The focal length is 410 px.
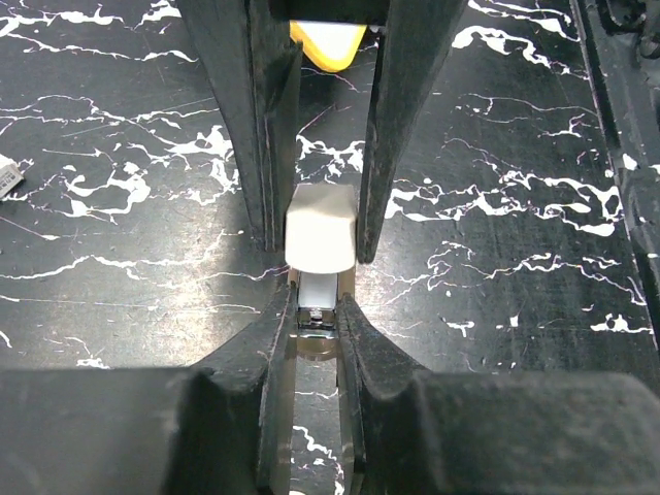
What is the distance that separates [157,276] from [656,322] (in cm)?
30.3

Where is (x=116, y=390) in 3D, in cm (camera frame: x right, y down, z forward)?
(-1.7, 1.1, 3.3)

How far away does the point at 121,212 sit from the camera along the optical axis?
0.695 feet

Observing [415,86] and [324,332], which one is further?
[324,332]

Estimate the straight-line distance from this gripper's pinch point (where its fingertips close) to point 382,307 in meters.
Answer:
0.08

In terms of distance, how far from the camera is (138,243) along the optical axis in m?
0.21

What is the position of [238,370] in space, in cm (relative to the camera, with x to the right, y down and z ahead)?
(-1.6, 2.3, 7.7)

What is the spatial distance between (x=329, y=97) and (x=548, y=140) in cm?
15.9

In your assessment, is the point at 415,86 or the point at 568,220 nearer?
the point at 415,86

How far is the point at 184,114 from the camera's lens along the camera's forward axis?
23.7 cm

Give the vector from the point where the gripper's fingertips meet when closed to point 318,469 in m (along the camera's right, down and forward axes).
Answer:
(0.000, 0.086, 0.042)

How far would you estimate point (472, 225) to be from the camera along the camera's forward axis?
0.25 m

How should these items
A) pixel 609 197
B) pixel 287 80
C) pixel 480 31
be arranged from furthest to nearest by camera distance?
pixel 480 31, pixel 609 197, pixel 287 80

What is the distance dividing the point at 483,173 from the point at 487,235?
44 millimetres

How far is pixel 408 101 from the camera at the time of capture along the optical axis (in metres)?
0.09

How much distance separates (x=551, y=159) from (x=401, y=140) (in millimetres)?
235

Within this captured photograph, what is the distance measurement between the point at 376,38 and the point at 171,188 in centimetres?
17.9

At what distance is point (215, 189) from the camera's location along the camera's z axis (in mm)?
226

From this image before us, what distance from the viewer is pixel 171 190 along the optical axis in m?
0.22

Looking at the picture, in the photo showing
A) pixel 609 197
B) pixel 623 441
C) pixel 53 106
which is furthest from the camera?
pixel 609 197

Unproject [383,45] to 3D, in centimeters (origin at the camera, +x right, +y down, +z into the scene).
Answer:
(1.3, -4.3, 8.4)

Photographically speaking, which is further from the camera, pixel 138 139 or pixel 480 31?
pixel 480 31

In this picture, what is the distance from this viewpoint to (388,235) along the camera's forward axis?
0.777 ft

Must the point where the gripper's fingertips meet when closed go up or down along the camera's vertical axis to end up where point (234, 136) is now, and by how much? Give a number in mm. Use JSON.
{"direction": "up", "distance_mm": 47}

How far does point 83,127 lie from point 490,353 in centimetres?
26.0

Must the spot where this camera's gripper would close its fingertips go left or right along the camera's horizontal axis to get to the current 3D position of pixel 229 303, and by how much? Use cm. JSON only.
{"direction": "left", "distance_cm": 4.6}

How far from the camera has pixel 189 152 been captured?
0.754ft
